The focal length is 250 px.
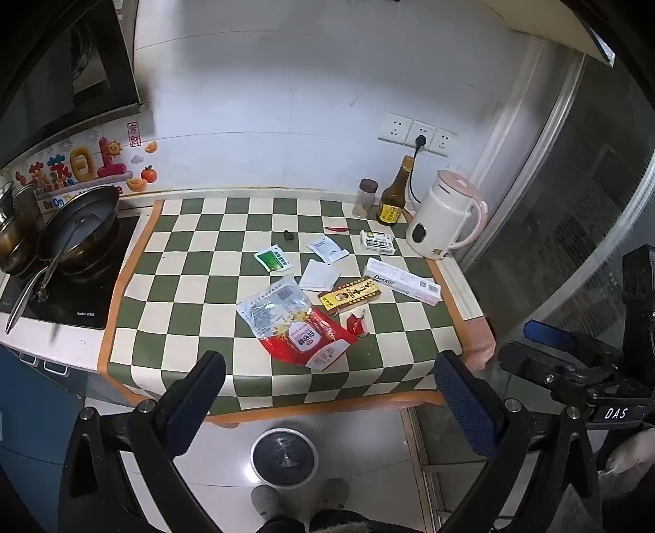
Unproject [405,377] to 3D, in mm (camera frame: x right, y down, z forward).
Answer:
(176, 228, 532)

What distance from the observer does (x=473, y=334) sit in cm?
56.8

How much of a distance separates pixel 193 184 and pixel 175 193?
0.226ft

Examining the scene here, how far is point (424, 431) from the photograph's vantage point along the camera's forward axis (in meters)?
1.024

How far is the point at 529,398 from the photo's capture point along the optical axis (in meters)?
0.524

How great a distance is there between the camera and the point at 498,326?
690 mm

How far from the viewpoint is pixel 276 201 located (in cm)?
75.1

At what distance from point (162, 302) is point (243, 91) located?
543mm

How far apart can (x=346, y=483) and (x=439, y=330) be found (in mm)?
901

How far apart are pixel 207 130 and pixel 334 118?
34.7 cm

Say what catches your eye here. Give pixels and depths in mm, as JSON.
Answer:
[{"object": "red chili", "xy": [336, 229], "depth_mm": 719}, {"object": "round bin", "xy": [283, 457], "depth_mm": 868}, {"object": "green-and-cream checked counter mat", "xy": [197, 328], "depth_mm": 449}, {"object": "small red wrapper", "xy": [355, 324], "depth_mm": 511}, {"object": "yellow box", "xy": [350, 294], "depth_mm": 554}, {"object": "white sachet", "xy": [328, 248], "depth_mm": 662}]

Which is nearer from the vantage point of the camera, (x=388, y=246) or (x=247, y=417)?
(x=247, y=417)

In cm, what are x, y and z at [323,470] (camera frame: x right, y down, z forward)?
(-2.8, 87.6, 90.5)

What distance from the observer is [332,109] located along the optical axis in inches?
21.76

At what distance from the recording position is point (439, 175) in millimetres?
578

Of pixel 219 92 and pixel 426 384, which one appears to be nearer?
pixel 219 92

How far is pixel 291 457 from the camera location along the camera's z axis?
0.870m

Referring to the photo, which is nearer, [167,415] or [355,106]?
[167,415]
